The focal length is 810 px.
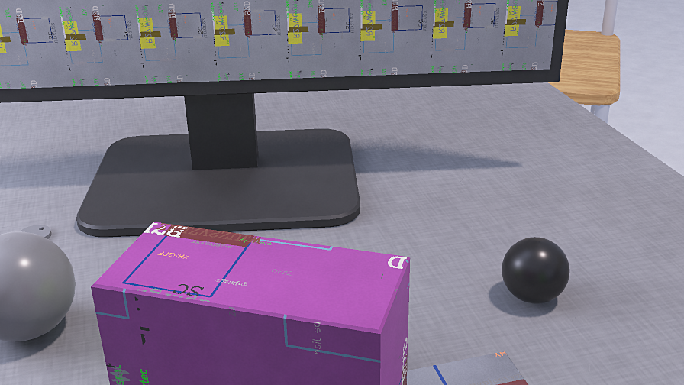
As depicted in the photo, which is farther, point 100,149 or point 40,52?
point 100,149

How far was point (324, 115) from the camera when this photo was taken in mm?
812

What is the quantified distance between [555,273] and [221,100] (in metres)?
0.305

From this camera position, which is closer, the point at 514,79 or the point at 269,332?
the point at 269,332

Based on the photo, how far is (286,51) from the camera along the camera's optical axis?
0.631m

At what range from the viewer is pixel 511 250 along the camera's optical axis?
0.517 metres

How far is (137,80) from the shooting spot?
63.5 cm

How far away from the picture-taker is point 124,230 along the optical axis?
60.5 cm

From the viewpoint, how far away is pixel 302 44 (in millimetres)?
629

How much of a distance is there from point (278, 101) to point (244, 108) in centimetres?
19.0

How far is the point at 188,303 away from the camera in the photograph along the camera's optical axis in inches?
9.63

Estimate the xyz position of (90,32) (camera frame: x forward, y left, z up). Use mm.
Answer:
(615, 191, 122)

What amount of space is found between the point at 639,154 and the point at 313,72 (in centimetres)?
30.5

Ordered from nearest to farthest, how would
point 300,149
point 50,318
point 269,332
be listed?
point 269,332, point 50,318, point 300,149

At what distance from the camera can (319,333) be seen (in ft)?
0.773

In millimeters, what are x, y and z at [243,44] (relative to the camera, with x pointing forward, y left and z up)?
(627, 77, 115)

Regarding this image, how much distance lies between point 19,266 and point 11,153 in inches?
12.33
